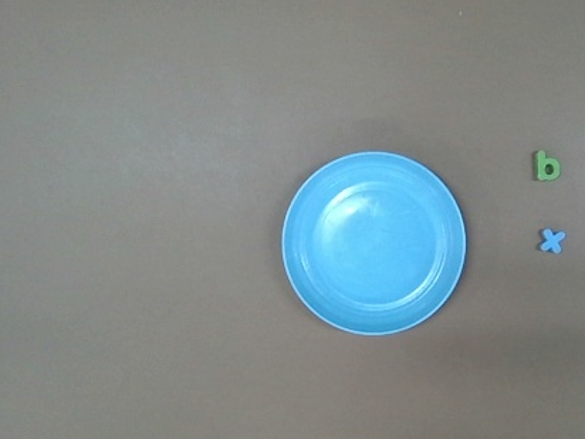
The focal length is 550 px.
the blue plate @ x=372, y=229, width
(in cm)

19.8 cm

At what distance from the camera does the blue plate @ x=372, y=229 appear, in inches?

24.3 in

